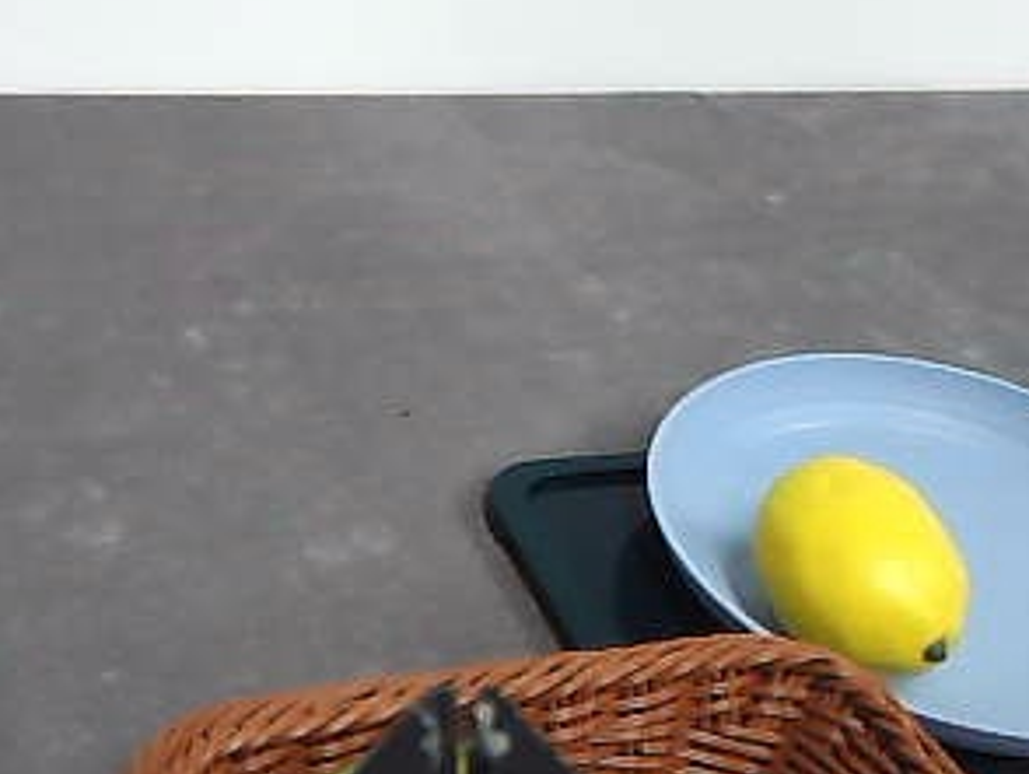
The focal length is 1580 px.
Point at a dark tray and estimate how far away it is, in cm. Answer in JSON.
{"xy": [572, 523], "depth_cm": 54.7}
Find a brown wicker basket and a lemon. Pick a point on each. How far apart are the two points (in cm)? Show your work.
Brown wicker basket: at (768, 768), depth ≈ 41.1 cm
Lemon: at (862, 569), depth ≈ 46.7 cm
Offset in the image plane ≈ 6.0 cm
Depth offset = 46.7 − 41.1 = 5.6 cm
Straight-line distance = √(offset in the image plane² + depth offset²) = √(6.0² + 5.6²) = 8.2 cm
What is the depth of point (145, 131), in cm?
75.3
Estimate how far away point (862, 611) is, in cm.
46.5
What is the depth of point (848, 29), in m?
0.913
